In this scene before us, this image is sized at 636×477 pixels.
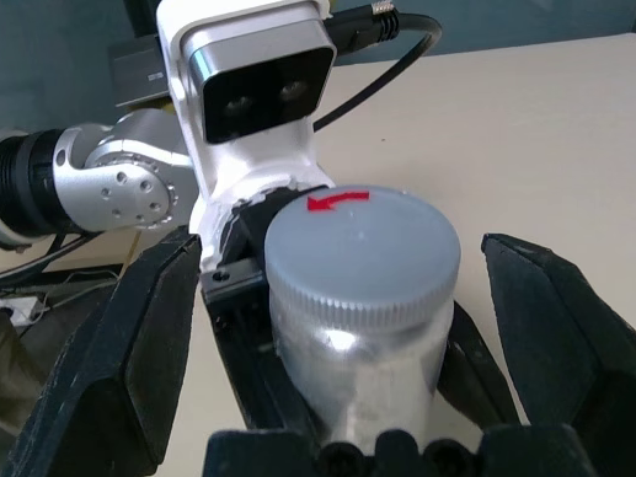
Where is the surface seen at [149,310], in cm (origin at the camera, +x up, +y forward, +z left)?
(-1.4, 9.3, 3.3)

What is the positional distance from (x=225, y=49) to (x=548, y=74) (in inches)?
23.22

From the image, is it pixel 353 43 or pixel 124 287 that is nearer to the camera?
pixel 124 287

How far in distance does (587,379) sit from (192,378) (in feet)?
0.894

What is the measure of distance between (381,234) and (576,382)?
0.062 meters

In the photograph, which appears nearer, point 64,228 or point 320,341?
point 320,341

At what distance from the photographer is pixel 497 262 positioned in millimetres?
118

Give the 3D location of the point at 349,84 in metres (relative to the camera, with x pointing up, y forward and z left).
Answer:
(0.211, 0.651, -0.043)

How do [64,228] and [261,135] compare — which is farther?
[64,228]

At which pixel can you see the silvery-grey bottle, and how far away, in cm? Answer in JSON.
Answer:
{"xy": [362, 336], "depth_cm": 11.9}

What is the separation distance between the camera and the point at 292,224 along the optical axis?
139 millimetres

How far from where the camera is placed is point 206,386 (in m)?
0.306

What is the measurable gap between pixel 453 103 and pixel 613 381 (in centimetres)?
54.6

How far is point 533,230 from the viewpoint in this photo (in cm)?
38.2

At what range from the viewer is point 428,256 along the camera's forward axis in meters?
0.124

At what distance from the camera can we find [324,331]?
0.121 metres

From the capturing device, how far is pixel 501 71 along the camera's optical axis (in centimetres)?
63.9

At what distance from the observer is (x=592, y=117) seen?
1.685 ft
